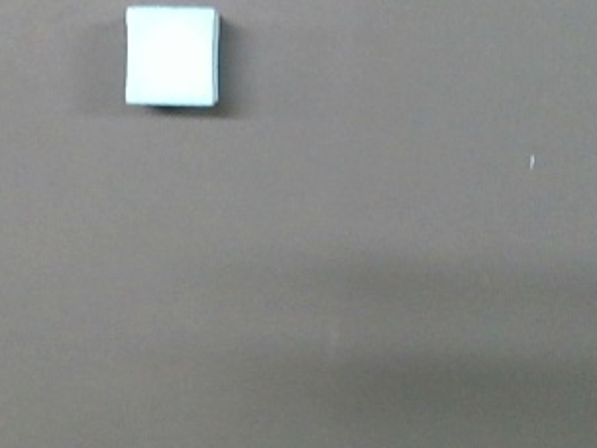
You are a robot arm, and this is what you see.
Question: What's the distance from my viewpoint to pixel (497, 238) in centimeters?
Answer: Roughly 58.3 cm.

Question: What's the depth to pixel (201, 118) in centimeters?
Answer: Roughly 55.5 cm.

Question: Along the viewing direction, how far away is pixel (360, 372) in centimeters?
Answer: Roughly 60.2 cm.

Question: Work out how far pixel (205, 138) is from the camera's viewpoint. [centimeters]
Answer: Roughly 55.8 cm.

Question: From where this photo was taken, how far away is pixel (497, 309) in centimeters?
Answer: Roughly 59.5 cm.

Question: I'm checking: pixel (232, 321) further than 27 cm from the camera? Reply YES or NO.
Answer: YES.

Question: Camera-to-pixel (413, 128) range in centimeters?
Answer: Roughly 56.3 cm.

